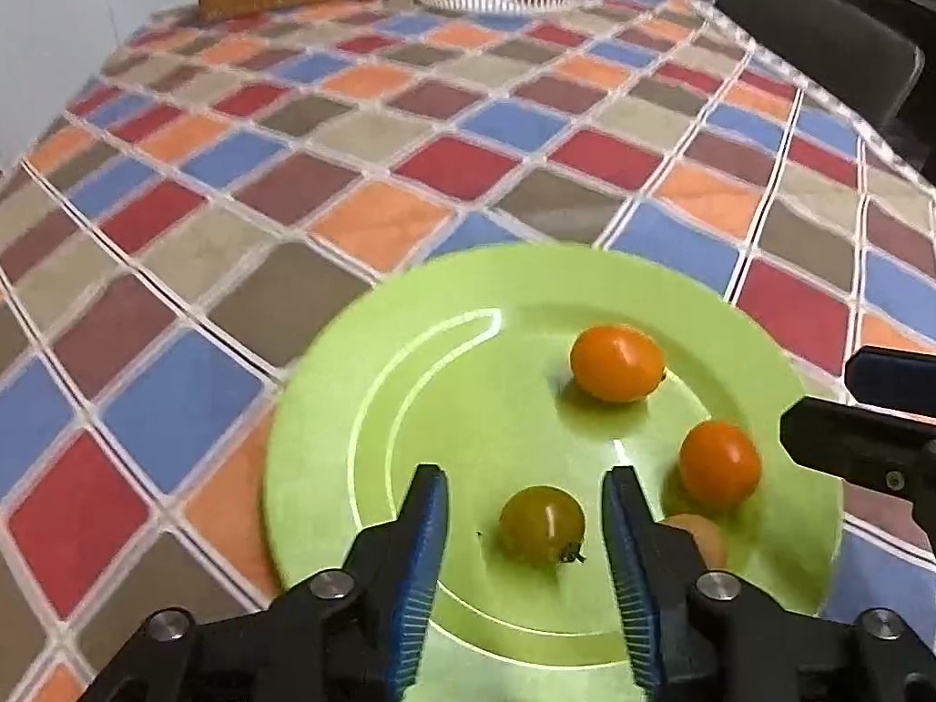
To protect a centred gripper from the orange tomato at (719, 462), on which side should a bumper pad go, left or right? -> Right
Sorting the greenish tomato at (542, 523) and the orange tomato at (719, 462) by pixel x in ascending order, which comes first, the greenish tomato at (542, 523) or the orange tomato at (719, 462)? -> The greenish tomato
